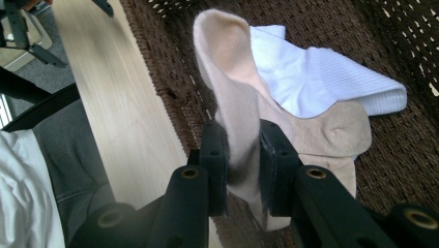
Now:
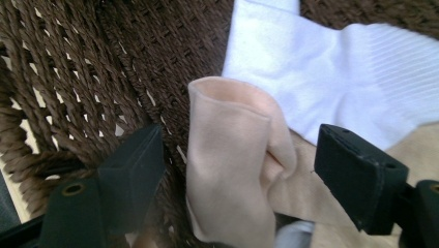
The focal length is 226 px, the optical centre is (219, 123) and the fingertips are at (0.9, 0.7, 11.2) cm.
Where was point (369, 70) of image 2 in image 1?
[317, 72]
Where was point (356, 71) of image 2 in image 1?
[311, 72]
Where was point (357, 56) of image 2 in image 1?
[312, 64]
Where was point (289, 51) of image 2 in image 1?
[276, 58]
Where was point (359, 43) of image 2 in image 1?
[314, 57]
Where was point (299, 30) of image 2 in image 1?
[283, 47]
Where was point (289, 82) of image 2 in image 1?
[275, 75]
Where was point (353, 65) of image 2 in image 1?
[310, 68]
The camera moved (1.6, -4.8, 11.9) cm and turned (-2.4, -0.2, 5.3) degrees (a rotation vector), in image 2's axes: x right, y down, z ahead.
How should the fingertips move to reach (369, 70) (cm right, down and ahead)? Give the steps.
In image 1: (317, 72)
Lens distortion: small
Without the rotation = (317, 72) rotated by (2.4, 0.2, -5.3) degrees = (313, 53)
Disparity in x = 313 - 369 = -56 px
Pixels from centre = 313 - 219 = 94 px
Depth = (focal length × move right - pixels from centre × move ahead) / disparity = (226 × 1.6 - 94 × 11.9) / (-56) = (361.6 - 1118.6) / (-56) = -757 / (-56) = 13.5 cm
Right of the camera = (x - centre x) × depth / focal length = (369 - 219) × 13.5 / 226 = 9.0 cm
Down from the camera = (y - centre y) × depth / focal length = (70 - 123) × 13.5 / 226 = -3.2 cm
Offset = (right, down, depth) - fingertips = (9.0, -3.2, 13.5) - (0.9, 0.7, 11.2) = (8.1, -3.9, 2.3) cm
Would closing now pinch that exact spot? no
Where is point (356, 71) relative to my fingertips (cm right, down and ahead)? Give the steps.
In image 1: (311, 72)
Lens distortion: small
Without the rotation = (311, 72) rotated by (2.4, 0.2, -5.3) degrees = (307, 53)
Disparity in x = 307 - 356 = -49 px
Pixels from centre = 307 - 219 = 88 px
Depth = (focal length × move right - pixels from centre × move ahead) / disparity = (226 × 1.6 - 88 × 11.9) / (-49) = (361.6 - 1047.2) / (-49) = -685.6 / (-49) = 14.0 cm
Right of the camera = (x - centre x) × depth / focal length = (356 - 219) × 14.0 / 226 = 8.5 cm
Down from the camera = (y - centre y) × depth / focal length = (71 - 123) × 14.0 / 226 = -3.2 cm
Offset = (right, down, depth) - fingertips = (8.5, -3.2, 14.0) - (0.9, 0.7, 11.2) = (7.6, -3.9, 2.8) cm
Would closing now pinch that exact spot? no
